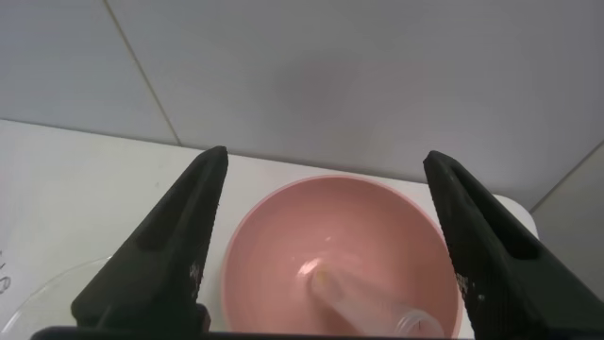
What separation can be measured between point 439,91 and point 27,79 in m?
0.433

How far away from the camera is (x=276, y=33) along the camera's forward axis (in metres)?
0.231

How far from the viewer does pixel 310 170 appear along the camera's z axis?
33.6 centimetres

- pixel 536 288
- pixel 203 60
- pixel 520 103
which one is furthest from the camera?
pixel 203 60

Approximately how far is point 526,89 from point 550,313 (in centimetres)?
21.7

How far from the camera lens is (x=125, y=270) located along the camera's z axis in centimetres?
6.9

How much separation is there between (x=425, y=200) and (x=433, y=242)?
0.337ft

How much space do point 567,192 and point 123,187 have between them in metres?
0.453

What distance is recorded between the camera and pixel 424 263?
220 mm

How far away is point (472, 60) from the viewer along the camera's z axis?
21.5 cm

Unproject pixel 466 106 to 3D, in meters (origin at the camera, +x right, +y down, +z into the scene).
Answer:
(0.134, -0.054, 0.244)

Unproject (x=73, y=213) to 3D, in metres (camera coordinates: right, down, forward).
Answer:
(-0.237, 0.042, 0.318)

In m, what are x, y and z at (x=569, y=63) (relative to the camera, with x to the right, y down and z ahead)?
(0.180, -0.073, 0.202)

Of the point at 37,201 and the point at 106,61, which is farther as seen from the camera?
the point at 37,201

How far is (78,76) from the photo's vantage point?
1.053ft

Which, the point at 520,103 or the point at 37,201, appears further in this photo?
the point at 37,201

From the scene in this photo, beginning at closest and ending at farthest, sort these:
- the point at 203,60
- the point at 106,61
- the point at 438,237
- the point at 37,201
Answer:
the point at 438,237 < the point at 203,60 < the point at 106,61 < the point at 37,201

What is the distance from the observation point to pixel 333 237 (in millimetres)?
255

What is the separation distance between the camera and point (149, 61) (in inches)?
11.07

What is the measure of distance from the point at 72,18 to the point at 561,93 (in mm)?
396

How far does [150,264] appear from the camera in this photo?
0.071 metres

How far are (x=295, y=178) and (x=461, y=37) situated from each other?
19.5 cm
